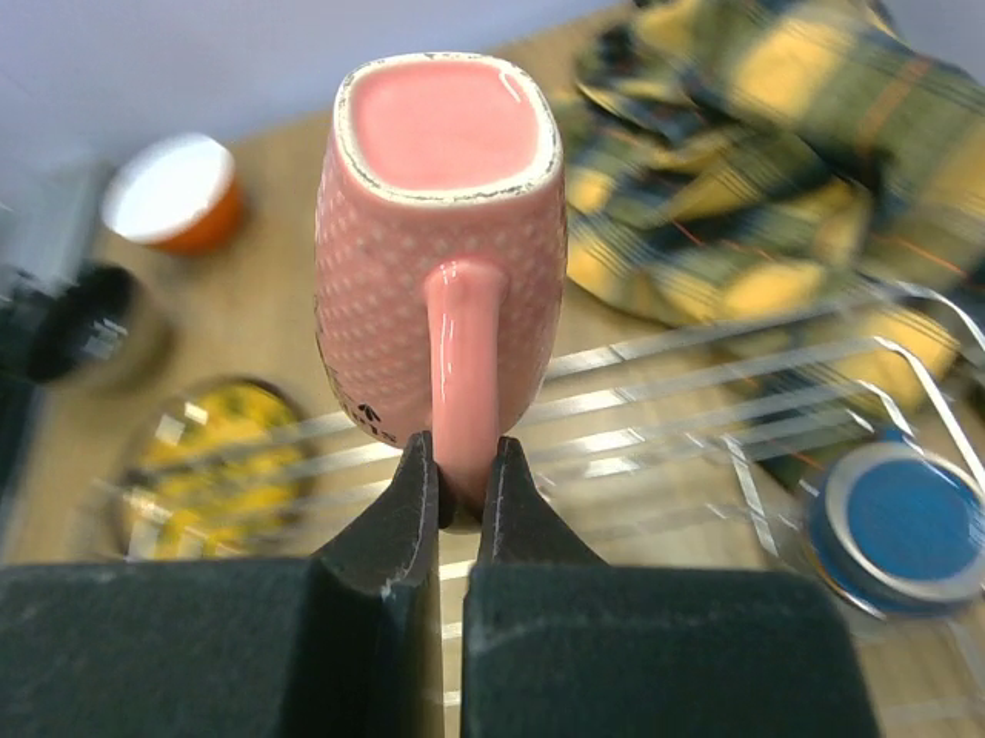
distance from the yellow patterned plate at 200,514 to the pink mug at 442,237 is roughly 14.9 in
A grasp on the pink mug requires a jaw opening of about 2.1 in.
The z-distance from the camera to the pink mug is 4.3 in.
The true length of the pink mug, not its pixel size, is 3.3 in.
